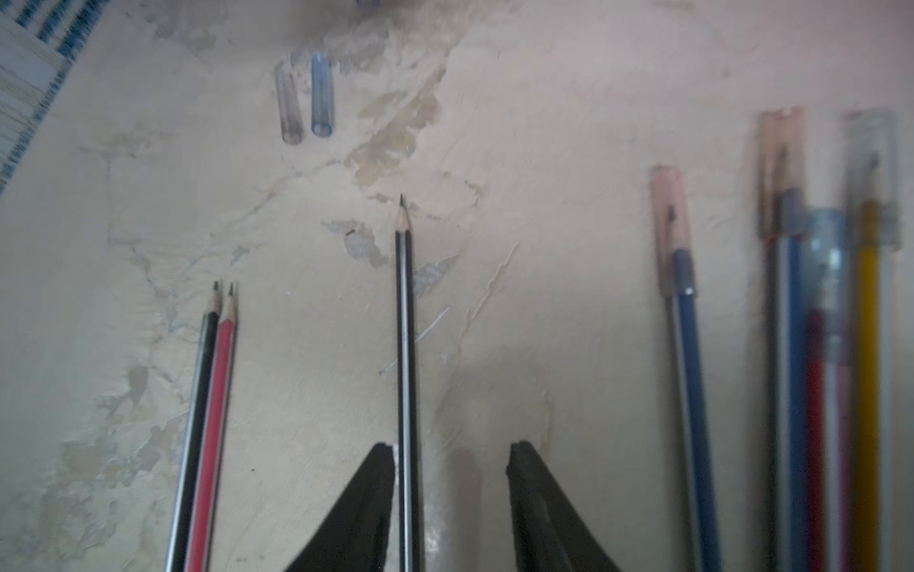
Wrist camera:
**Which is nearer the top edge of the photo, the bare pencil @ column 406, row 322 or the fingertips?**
the bare pencil @ column 406, row 322

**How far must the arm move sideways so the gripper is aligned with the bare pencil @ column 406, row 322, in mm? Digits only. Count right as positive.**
-21

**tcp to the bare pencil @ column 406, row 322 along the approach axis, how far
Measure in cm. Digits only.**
5.7

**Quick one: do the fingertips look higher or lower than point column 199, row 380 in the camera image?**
lower

